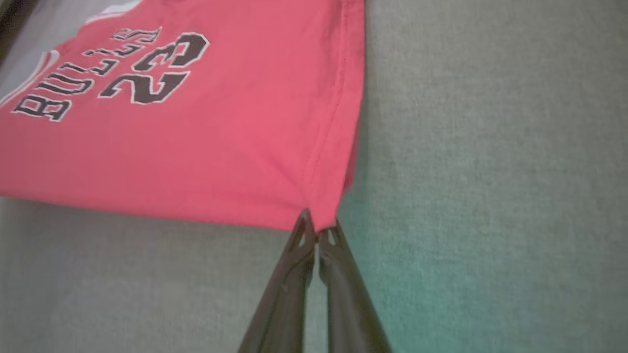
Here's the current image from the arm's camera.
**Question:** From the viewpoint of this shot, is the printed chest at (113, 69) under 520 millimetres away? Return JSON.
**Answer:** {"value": true}

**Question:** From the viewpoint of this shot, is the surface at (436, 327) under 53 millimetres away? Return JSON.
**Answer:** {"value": false}

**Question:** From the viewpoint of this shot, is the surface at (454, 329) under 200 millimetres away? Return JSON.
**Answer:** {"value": true}

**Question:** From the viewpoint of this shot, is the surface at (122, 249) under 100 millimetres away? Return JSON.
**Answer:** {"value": false}

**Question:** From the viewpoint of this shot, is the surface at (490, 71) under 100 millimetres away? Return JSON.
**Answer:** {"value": false}

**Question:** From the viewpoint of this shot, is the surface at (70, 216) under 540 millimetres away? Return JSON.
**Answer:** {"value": true}

